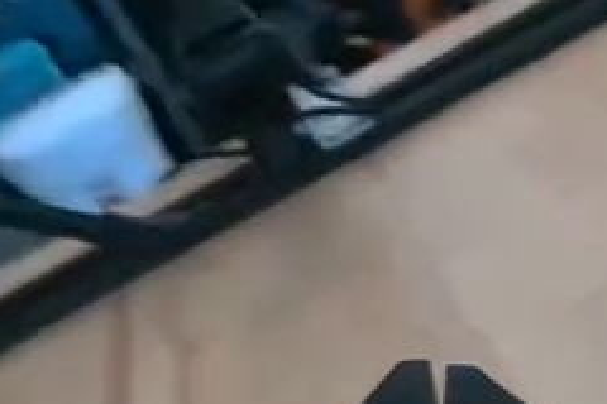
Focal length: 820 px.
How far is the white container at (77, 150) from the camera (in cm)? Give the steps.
Physical size ≈ 43.5 cm
Edges: (15, 184), (151, 116)
Apparent size = √((151 − 15)² + (184 − 116)²) = 152 px
Distance from the camera = focal length × physical size ÷ apparent size = 820 × 43.5 ÷ 152 = 234.7 cm
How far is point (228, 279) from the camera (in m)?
0.665
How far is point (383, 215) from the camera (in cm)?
63.9
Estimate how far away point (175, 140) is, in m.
2.672
